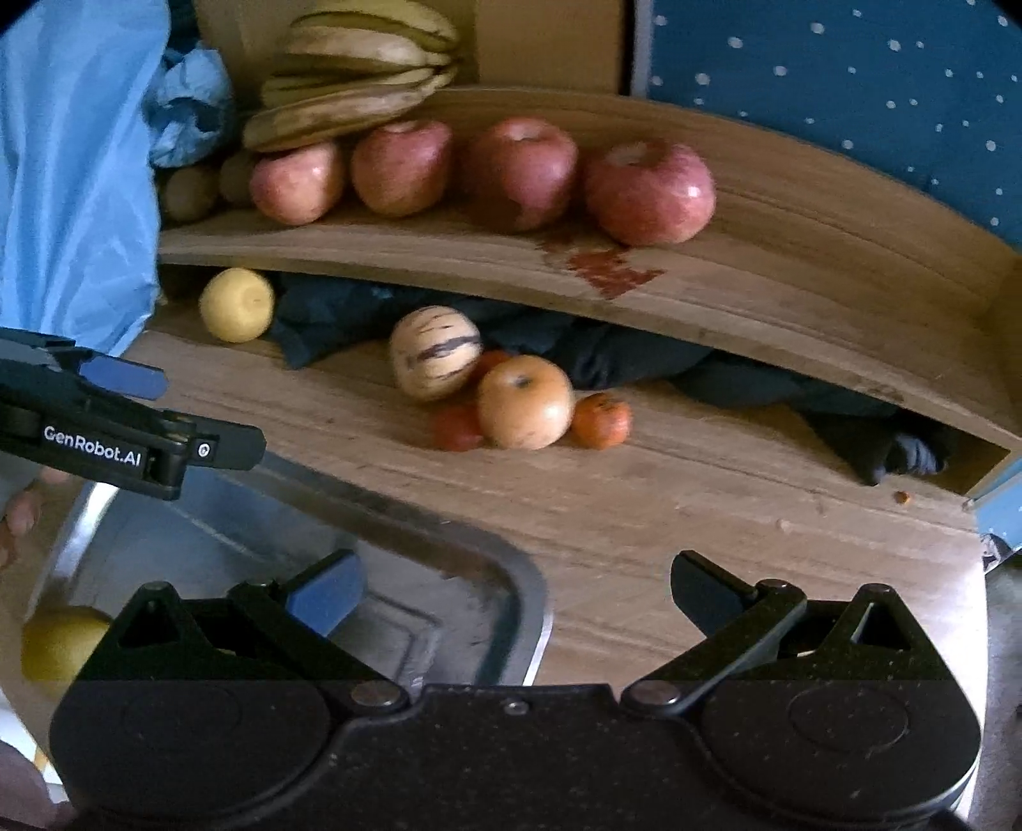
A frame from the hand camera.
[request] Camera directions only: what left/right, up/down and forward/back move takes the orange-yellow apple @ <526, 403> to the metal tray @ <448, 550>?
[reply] Left 0.036m; down 0.068m; back 0.013m.
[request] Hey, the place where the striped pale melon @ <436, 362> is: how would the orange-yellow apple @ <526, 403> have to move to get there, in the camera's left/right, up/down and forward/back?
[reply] Left 0.045m; up 0.022m; forward 0.012m.
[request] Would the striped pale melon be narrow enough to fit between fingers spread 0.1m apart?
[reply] Yes.
